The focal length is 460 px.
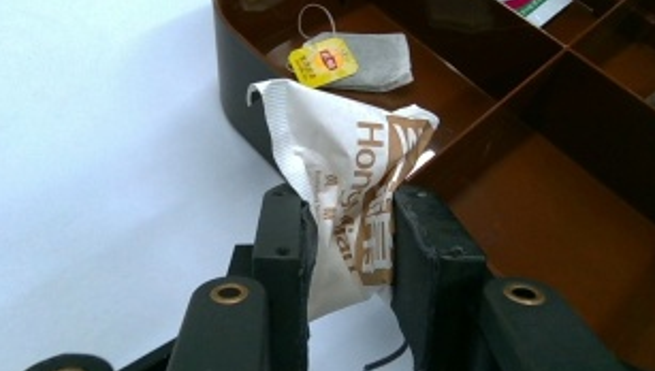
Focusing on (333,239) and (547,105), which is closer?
(333,239)

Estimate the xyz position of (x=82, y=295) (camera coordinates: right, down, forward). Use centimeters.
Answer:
(-9.8, 4.4, 17.9)

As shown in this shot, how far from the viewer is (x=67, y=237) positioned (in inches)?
7.47

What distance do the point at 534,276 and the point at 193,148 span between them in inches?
6.59

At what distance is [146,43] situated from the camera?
0.817ft

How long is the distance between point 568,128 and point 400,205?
0.182 meters

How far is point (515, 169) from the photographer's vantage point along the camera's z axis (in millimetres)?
237

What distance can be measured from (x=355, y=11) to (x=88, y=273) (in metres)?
0.205

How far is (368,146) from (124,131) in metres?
0.163

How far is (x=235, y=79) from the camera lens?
7.85 inches

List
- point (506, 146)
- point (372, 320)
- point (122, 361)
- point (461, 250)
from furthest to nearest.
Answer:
1. point (506, 146)
2. point (372, 320)
3. point (122, 361)
4. point (461, 250)

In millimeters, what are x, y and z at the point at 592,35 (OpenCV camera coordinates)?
(133, -75, 239)

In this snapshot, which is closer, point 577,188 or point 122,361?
point 122,361

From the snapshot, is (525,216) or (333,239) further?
(525,216)

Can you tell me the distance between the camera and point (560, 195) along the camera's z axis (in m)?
0.233

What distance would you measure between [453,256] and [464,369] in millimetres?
21

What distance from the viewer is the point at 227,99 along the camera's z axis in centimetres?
21.7

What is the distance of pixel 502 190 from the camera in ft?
0.754

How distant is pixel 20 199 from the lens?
0.195m

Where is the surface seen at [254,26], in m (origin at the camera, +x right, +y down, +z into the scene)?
(-0.038, -0.082, 0.240)

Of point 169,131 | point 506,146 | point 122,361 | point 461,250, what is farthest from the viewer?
point 506,146

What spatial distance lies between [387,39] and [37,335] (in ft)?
0.719

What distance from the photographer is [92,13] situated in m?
0.254
